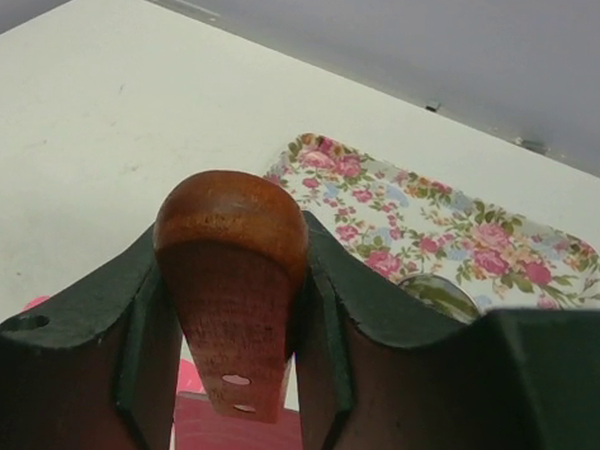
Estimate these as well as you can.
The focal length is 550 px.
In the picture, is moving to the flowered tray seen at [411, 226] from the centre a move away from or towards the left edge?
away from
If I flick the flowered tray seen at [411, 226] sideways toward whichever left-or-right border of the image is closest, does it go right or left?
right
